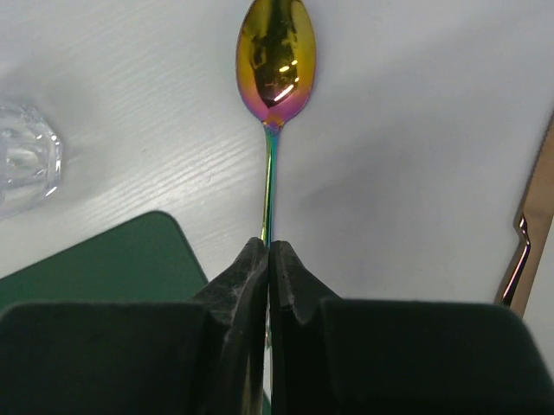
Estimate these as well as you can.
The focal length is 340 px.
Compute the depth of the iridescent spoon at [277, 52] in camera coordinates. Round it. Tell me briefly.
Depth: 0.17 meters.
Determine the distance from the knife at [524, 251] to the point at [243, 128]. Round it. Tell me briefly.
Close to 0.19 meters.
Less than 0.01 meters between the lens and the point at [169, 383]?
nope
